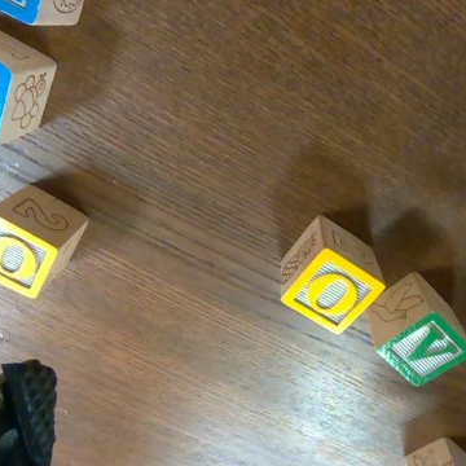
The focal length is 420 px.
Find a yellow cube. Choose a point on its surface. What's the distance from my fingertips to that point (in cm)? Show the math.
Where the fingertips would meet: pixel (256, 382), depth ≈ 9.5 cm
Yellow cube: pixel (31, 228), depth ≈ 16.3 cm
Ahead = object depth - fingertip depth = 16.3 - 9.5 = 6.8 cm
Right of the fingertips ≈ -8.9 cm
Down from the fingertips ≈ -3.6 cm
Straight-line distance = √(ahead² + right² + down²) = √(6.8² + (-8.9)² + (-3.6)²) = 11.8 cm
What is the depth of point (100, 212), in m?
0.190
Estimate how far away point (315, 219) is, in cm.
18.3
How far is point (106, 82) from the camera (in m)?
0.164
